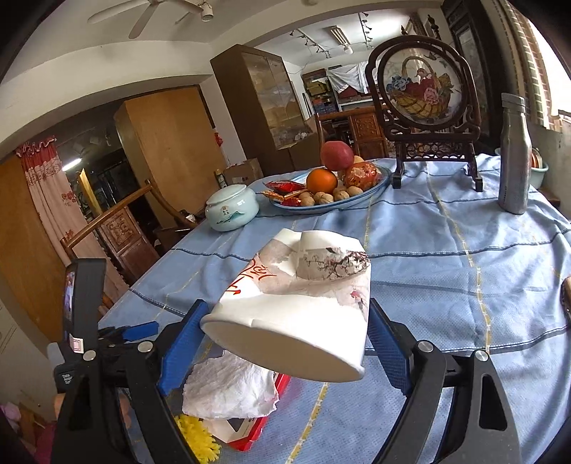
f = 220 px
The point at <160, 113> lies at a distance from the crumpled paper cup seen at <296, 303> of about 2.377 meters.
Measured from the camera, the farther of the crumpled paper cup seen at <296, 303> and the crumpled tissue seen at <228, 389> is the crumpled tissue.
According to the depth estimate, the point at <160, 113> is 1.625 meters from the camera.
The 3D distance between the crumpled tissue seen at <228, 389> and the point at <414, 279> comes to 0.229 meters.
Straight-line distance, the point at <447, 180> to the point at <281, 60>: 3.334 meters.
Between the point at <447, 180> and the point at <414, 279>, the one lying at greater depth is the point at <447, 180>.
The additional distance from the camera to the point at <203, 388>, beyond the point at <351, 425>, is 0.026 meters.
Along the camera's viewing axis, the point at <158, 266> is 0.470 meters out.
